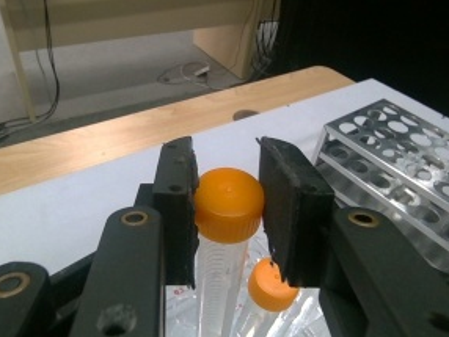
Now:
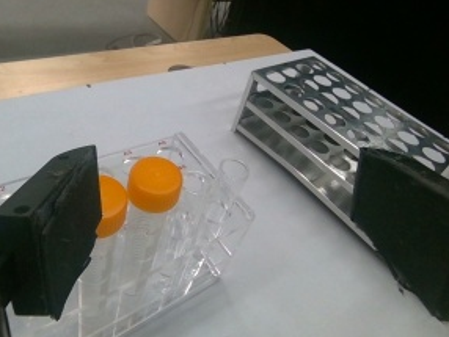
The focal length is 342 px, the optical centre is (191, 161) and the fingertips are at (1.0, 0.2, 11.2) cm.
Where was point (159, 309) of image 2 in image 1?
out of view
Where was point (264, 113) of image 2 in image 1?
[338, 163]
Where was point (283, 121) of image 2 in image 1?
[359, 171]
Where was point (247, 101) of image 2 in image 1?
[320, 152]
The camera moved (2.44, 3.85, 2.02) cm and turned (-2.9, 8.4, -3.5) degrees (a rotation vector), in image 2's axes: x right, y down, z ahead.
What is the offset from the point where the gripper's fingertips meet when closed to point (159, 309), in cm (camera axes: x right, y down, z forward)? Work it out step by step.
Match in image 1: out of view, so can't triangulate
Depth ≈ 21.5 cm
Right of the camera = (x - centre x) · depth / focal length = (159 - 191) · 21.5 / 342 = -2.0 cm
Down from the camera = (y - centre y) · depth / focal length = (309 - 161) · 21.5 / 342 = 9.3 cm
From the fingertips = (right, down, depth) - fingertips = (-2.0, 9.3, 21.5) - (1.0, 0.2, 11.2) = (-3.0, 9.1, 10.3) cm
Between the fingers? no
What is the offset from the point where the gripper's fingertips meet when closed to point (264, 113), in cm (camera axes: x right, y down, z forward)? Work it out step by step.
Match in image 1: (338, 163)
Lens distortion: small
Corrected for the turn = (338, 163) rotated by (2.9, -8.4, 3.5) degrees = (282, 153)
Disparity in y = 153 - 113 = 40 px
Pixels from centre = 153 - 161 = -8 px
Depth = (focal length · move down - pixels from centre · move ahead) / disparity = (342 · 3.85 - (-8) · 2.02) / 40 = (1316.7 - (-16.16)) / 40 = 1332.86 / 40 = 33.3 cm
Right of the camera = (x - centre x) · depth / focal length = (264 - 191) · 33.3 / 342 = 7.1 cm
Down from the camera = (y - centre y) · depth / focal length = (113 - 161) · 33.3 / 342 = -4.7 cm
From the fingertips = (right, down, depth) - fingertips = (7.1, -4.7, 33.3) - (1.0, 0.2, 11.2) = (6.1, -4.9, 22.1) cm
Between the fingers? no
